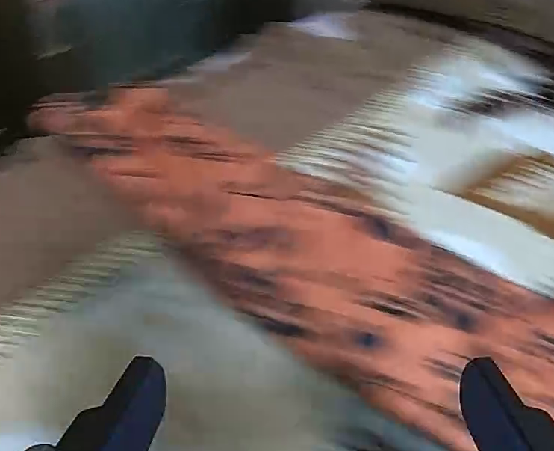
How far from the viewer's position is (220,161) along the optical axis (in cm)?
28.9

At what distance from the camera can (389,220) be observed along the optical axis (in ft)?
0.95

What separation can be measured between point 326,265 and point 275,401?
0.09 meters

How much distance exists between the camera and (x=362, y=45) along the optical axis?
42.1 cm

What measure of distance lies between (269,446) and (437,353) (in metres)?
0.10

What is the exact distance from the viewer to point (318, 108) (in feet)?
1.19

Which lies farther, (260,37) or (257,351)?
(260,37)

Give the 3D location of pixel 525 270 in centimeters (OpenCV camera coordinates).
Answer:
(16.9, 3.0, 27.9)

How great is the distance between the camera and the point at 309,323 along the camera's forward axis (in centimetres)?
22.6

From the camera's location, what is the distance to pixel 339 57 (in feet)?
1.32

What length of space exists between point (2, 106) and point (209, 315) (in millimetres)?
558

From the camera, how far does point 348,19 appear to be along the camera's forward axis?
459mm

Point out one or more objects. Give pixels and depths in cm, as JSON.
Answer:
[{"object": "blanket", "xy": [225, 351], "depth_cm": 21.1}]

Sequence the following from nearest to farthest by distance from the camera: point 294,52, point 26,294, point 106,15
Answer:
point 26,294 < point 294,52 < point 106,15

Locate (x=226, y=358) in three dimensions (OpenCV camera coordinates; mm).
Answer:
(-24, 62, 208)

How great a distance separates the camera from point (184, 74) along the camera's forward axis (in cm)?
37.0

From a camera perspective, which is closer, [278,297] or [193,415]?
[193,415]

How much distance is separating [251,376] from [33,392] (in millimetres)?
103
